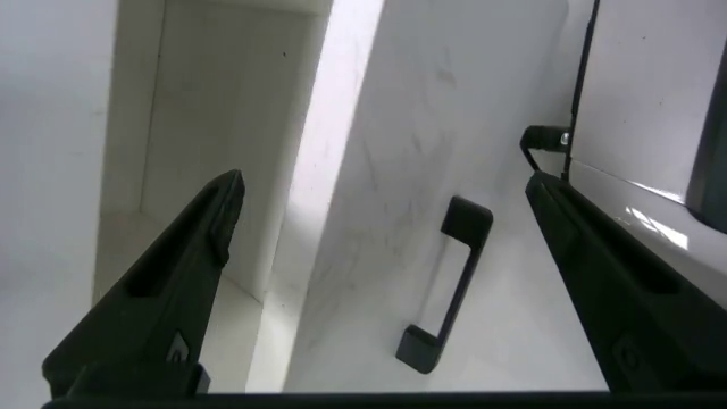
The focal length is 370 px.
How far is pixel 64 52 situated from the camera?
158 millimetres

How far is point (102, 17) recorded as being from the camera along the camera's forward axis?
0.16m

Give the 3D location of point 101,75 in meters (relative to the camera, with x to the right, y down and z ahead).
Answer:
(-0.119, -0.061, 0.169)

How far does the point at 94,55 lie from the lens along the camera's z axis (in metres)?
0.17

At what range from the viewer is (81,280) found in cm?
19.4

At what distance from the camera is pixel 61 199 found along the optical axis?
0.17m

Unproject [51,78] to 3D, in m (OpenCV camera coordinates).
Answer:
(-0.132, -0.056, 0.158)

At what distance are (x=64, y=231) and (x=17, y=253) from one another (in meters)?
0.02

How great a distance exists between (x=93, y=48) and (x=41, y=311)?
13.2 cm

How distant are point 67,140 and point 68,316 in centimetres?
9.5

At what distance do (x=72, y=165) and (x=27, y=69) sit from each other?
43 mm

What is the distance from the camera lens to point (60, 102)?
16.3 cm

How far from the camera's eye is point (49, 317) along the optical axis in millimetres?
189

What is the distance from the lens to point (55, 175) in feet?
0.56

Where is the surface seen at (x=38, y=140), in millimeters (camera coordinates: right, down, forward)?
(-141, -30, 161)

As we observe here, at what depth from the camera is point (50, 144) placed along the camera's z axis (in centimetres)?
16.5
